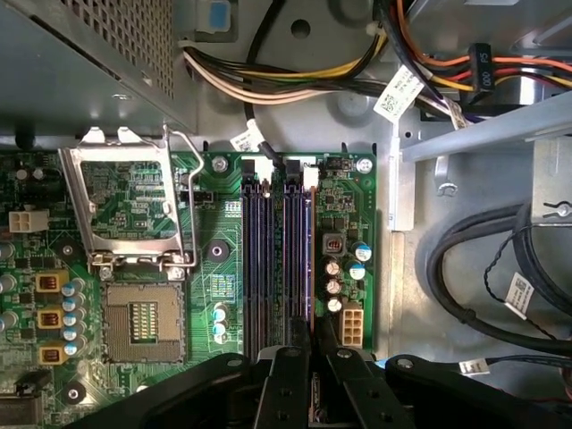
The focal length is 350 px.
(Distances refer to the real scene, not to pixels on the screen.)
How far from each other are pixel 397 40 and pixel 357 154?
0.059 m

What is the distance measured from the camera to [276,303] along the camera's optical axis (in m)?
0.171

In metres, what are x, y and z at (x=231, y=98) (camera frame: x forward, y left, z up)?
(0.183, 0.028, 0.062)

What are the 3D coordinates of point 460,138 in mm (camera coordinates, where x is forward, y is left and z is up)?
(121, -60, 28)

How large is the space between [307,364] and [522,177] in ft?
0.533

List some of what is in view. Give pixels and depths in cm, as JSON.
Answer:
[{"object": "motherboard", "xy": [223, 285], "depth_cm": 18.0}]

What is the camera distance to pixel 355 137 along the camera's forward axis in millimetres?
187

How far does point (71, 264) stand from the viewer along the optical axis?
0.581 feet

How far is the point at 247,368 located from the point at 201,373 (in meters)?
0.013

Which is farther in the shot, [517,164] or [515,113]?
[517,164]

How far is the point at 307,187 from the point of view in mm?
165

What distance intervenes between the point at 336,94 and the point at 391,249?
0.291ft

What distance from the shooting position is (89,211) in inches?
6.48

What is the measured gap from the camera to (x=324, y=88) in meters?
0.175

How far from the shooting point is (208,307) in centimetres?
18.1

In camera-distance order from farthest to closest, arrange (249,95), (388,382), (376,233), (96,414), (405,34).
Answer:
(376,233), (249,95), (405,34), (388,382), (96,414)

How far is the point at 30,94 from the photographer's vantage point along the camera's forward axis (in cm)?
10.6

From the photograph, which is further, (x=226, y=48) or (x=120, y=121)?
(x=226, y=48)
